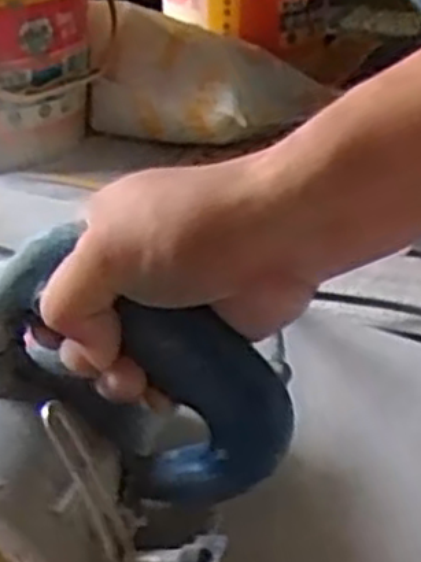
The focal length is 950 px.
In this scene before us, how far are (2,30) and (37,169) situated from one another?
152 mm

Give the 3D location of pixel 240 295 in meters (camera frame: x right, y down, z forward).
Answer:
(0.011, 0.005, 0.354)

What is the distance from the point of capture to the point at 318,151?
1.089ft

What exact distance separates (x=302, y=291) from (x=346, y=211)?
4.0 centimetres

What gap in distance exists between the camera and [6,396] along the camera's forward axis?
1.304ft

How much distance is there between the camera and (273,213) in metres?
0.336

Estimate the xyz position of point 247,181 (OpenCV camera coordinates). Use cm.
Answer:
(1.3, -3.6, 34.0)

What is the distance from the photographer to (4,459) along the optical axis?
36.6cm

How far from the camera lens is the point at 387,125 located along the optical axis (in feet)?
1.069

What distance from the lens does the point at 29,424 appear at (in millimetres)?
385

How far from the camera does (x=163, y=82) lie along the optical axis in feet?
3.167

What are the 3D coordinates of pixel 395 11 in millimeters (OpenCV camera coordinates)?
(288, -421, 1478)

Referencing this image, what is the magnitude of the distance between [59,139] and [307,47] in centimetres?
39.6

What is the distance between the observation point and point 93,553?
36.7 centimetres

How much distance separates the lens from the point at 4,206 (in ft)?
2.848
